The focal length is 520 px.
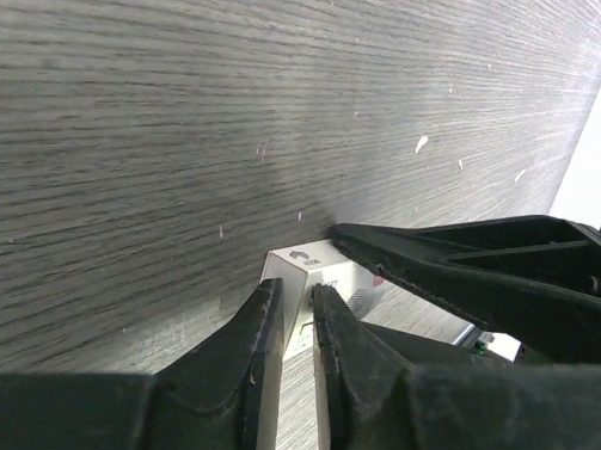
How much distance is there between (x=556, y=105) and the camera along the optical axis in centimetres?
42.1

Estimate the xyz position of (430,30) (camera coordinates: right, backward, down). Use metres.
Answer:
(0.046, -0.183, -0.069)

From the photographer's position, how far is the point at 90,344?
110mm

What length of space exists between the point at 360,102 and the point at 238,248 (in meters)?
0.06

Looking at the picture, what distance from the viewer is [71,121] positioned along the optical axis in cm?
8.7

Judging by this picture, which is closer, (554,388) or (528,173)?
(554,388)

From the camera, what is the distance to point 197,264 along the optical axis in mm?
128

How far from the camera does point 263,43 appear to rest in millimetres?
117

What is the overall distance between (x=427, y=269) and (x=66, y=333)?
0.10 m

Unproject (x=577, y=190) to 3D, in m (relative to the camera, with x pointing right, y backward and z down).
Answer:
(0.364, -0.672, -0.045)

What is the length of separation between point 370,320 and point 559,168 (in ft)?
1.43

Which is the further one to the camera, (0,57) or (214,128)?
(214,128)

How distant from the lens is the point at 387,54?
6.48 inches

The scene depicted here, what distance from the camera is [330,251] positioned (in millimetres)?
168

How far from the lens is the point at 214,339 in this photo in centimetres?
9.7

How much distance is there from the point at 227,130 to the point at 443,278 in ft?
0.24

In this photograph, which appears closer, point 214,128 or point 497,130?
point 214,128

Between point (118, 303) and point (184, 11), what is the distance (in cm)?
6.2

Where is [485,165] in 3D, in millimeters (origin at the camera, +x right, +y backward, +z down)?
(113, -313, -36)

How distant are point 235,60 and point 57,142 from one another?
43mm

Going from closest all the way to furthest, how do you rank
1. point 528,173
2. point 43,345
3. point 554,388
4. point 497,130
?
point 554,388 < point 43,345 < point 497,130 < point 528,173

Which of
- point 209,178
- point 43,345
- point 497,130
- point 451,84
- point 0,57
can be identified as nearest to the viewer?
point 0,57

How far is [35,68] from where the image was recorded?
0.259 ft
